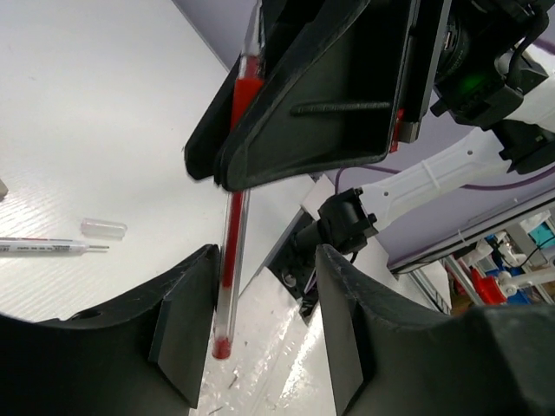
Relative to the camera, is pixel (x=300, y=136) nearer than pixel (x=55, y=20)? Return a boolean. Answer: true
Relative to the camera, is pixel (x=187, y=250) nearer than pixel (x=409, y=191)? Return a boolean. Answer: true
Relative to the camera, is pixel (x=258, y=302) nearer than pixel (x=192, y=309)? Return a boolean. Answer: false
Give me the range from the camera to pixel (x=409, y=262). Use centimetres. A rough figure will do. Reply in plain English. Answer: Approximately 82 cm.
